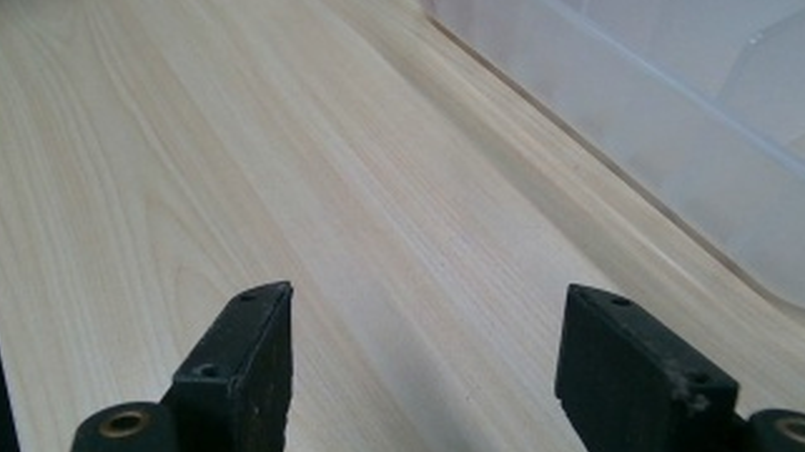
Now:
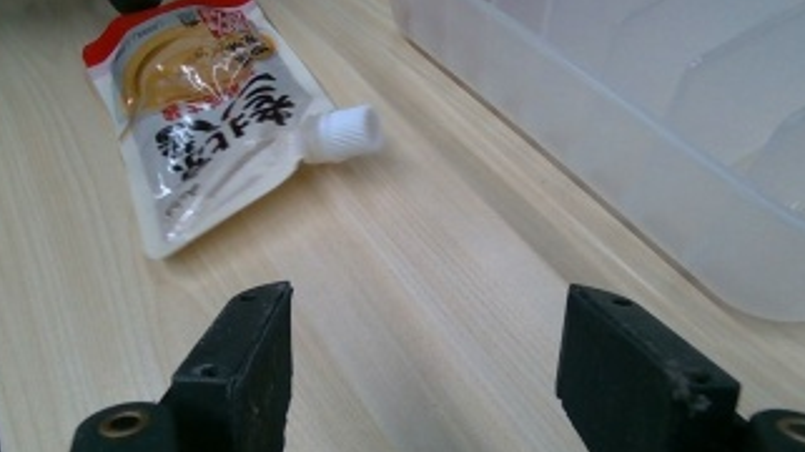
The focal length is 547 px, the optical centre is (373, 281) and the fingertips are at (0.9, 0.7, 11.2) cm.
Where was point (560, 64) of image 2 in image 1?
[603, 41]
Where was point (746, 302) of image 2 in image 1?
[795, 294]
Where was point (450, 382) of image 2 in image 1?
[482, 375]
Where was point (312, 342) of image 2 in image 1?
[337, 332]
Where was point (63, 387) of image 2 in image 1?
[81, 377]
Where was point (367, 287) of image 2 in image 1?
[394, 275]
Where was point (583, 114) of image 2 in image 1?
[625, 95]
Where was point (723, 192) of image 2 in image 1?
[781, 175]
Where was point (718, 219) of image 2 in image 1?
[773, 206]
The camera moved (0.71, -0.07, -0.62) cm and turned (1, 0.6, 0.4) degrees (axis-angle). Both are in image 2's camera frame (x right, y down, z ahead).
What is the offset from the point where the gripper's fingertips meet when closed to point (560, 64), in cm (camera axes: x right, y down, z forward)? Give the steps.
Match in image 1: (603, 41)
Lens distortion: small
With the camera's turn undone = (603, 41) rotated by (-1, -0.6, -0.4) degrees = (593, 52)
Shift in x = 593 - 560 = 33 px
Pixels from centre = 593 - 373 = 220 px
Depth = (focal length × move right - pixels from centre × move ahead) / shift = (547 × 0.71 - 220 × (-0.62)) / 33 = (388.37 - (-136.4)) / 33 = 524.77 / 33 = 15.9 cm
Right of the camera = (x - centre x) × depth / focal length = (560 - 373) × 15.9 / 547 = 5.4 cm
Down from the camera = (y - centre y) × depth / focal length = (64 - 281) × 15.9 / 547 = -6.3 cm
From the fingertips = (right, down, depth) - fingertips = (5.4, -6.3, 15.9) - (0.9, 0.7, 11.2) = (4.5, -7.0, 4.7) cm
Between the fingers? no
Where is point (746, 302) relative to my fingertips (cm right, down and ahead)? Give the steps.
Match in image 1: (795, 294)
Lens distortion: small
With the camera's turn undone = (795, 294) rotated by (-1, -0.6, -0.4) degrees = (786, 301)
Shift in x = 786 - 746 = 40 px
Pixels from centre = 786 - 373 = 413 px
Depth = (focal length × move right - pixels from centre × move ahead) / shift = (547 × 0.71 - 413 × (-0.62)) / 40 = (388.37 - (-256.06)) / 40 = 644.43 / 40 = 16.1 cm
Right of the camera = (x - centre x) × depth / focal length = (746 - 373) × 16.1 / 547 = 11.0 cm
Down from the camera = (y - centre y) × depth / focal length = (302 - 281) × 16.1 / 547 = 0.6 cm
From the fingertips = (right, down, depth) - fingertips = (11.0, 0.6, 16.1) - (0.9, 0.7, 11.2) = (10.1, -0.1, 4.9) cm
Between the fingers? no
